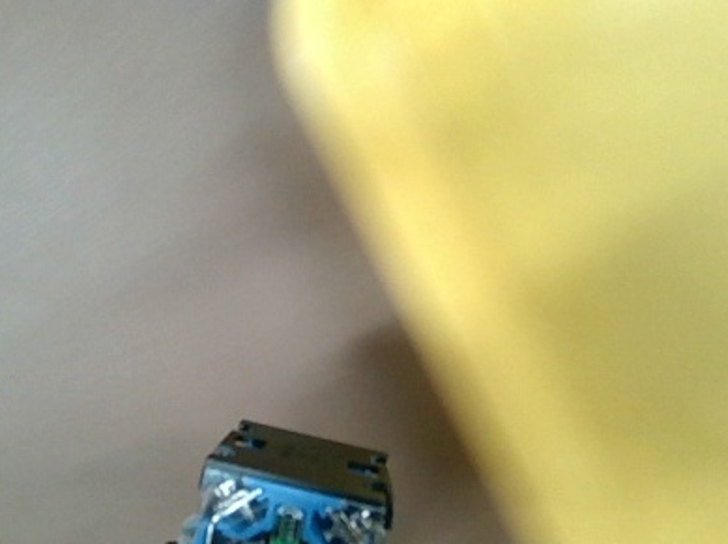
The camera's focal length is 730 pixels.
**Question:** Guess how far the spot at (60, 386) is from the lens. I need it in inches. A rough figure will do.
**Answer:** approx. 9 inches

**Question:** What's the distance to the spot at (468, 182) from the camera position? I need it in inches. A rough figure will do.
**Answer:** approx. 8 inches

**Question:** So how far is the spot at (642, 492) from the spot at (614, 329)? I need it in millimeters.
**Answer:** approx. 57 millimeters

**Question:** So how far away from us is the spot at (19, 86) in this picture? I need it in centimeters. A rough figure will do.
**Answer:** approx. 20 centimeters

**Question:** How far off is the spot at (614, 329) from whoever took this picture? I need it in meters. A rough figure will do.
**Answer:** approx. 0.22 meters

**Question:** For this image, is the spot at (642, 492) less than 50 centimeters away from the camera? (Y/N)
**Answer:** Y

